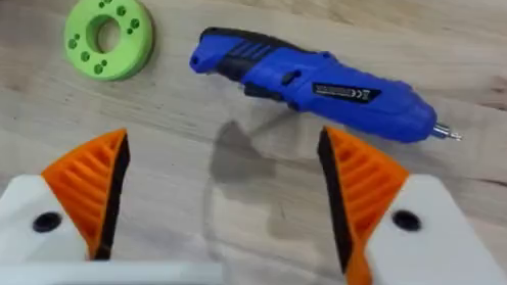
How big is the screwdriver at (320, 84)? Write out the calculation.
Real span ≈ 18.9 cm
Edges: (198, 46), (437, 120)
Span in pixels = sqrt((437 - 198)^2 + (120 - 46)^2) = 250 px
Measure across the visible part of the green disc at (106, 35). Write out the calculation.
Real span ≈ 8.9 cm
Edges: (64, 35), (152, 35)
Span in pixels = 152 - 64 = 88 px
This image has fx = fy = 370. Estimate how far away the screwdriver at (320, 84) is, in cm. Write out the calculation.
Distance = focal length * real span / span in pixels = 370 * 18.9 / 250 = 28.0 cm
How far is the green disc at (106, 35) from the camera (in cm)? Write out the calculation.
Distance = focal length * real span / span in pixels = 370 * 8.9 / 88 = 37.4 cm
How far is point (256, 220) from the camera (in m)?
0.349
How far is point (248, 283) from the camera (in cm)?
35.1
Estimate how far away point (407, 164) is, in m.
0.319
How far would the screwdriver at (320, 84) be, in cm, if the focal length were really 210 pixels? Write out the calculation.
Distance = focal length * real span / span in pixels = 210 * 18.9 / 250 = 15.9 cm
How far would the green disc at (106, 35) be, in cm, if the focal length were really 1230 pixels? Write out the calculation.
Distance = focal length * real span / span in pixels = 1230 * 8.9 / 88 = 124.4 cm
